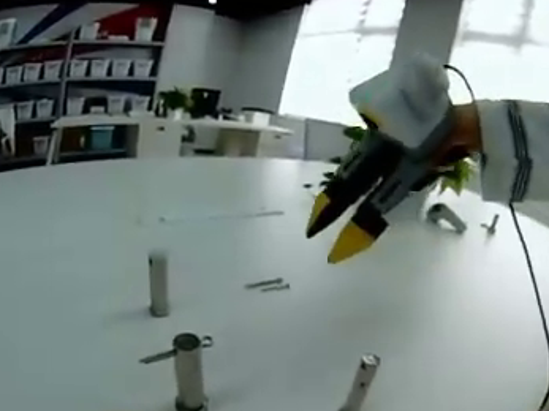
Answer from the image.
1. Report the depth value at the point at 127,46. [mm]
4544 millimeters
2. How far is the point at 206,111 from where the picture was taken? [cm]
381.8 centimeters
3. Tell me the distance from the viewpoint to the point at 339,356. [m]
0.290 meters
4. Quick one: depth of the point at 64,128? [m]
4.261 meters
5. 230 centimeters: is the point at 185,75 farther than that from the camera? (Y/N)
Y
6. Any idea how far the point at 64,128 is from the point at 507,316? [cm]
544.4 centimeters
